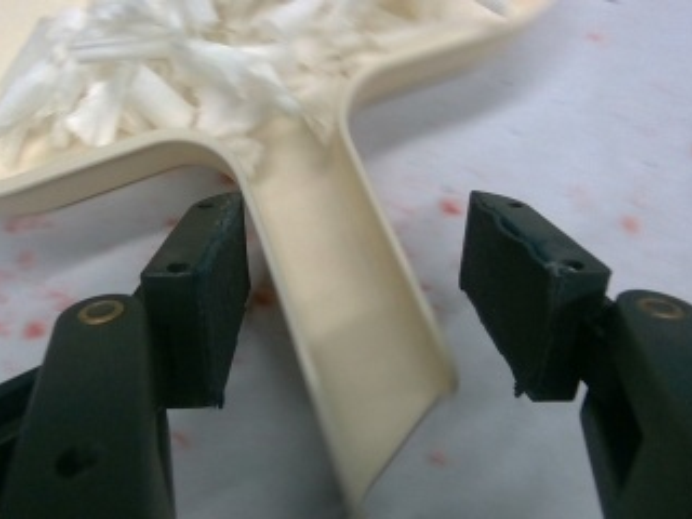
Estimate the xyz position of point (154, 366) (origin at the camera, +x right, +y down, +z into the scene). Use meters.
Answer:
(-0.027, 0.015, 0.064)

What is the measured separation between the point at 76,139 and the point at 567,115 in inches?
4.74

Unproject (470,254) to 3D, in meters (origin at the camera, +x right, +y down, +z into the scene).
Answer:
(0.025, -0.001, 0.097)

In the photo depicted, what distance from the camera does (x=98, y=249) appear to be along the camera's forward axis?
0.109 meters

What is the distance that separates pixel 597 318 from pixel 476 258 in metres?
0.026

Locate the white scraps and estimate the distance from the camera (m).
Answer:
(165, 74), 0.105 m

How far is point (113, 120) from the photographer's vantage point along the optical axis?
0.102 meters

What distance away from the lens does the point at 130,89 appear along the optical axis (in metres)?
0.102

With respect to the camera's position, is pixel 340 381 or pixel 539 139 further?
pixel 539 139

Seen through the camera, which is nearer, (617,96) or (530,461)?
(530,461)

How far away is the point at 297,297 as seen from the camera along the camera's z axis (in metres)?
0.101

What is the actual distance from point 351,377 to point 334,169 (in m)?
0.046

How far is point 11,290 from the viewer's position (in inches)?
4.18

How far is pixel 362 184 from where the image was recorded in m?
0.105

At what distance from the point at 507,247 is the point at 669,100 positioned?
82 millimetres

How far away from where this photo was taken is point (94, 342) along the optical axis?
0.063 metres

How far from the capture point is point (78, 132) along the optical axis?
0.101 metres
